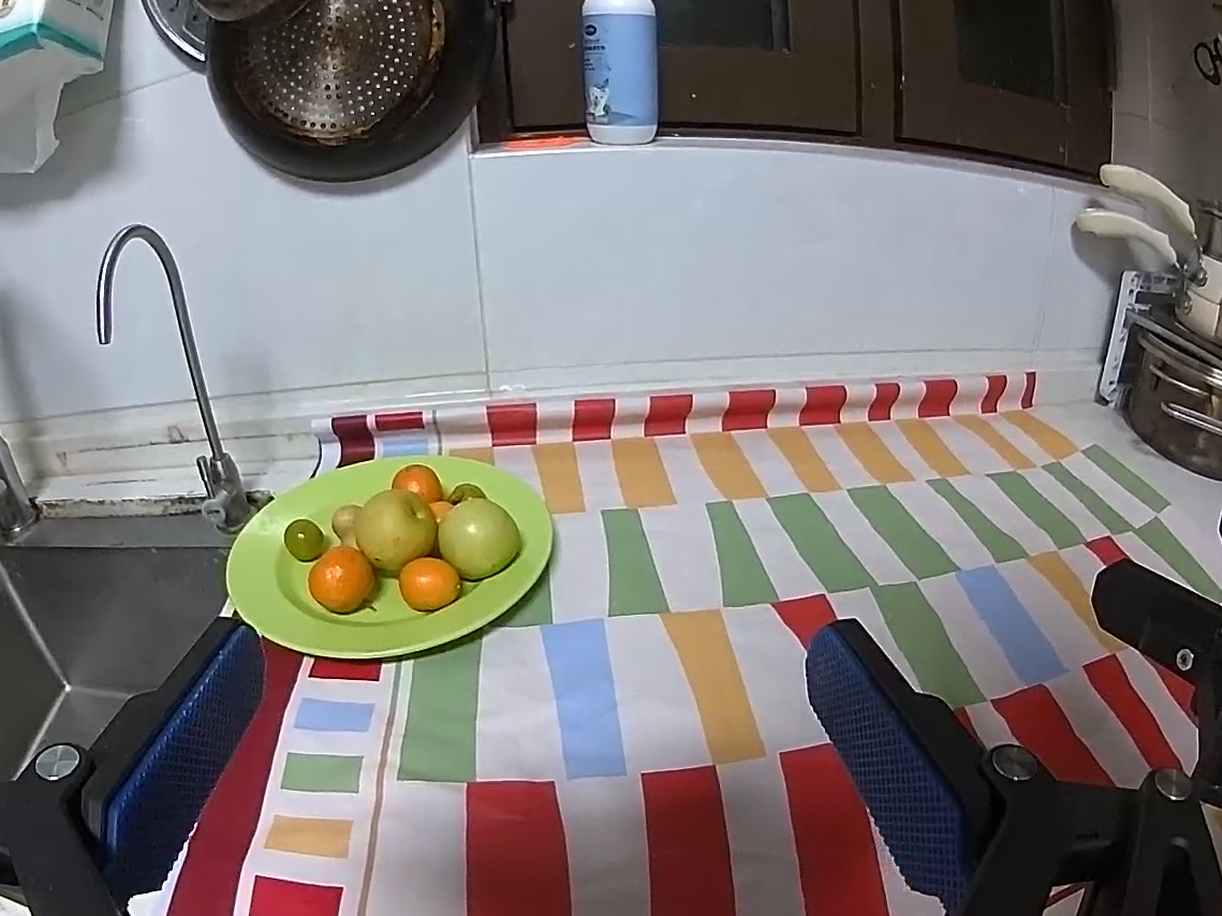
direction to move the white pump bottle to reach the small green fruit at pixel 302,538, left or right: left
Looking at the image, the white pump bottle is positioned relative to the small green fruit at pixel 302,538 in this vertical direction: up.
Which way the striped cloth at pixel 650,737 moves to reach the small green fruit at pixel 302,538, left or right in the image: left.
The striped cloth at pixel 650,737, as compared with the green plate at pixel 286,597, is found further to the right in the image.
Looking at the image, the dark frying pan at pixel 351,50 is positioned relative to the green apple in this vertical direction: up.
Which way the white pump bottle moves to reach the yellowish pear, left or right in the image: left.
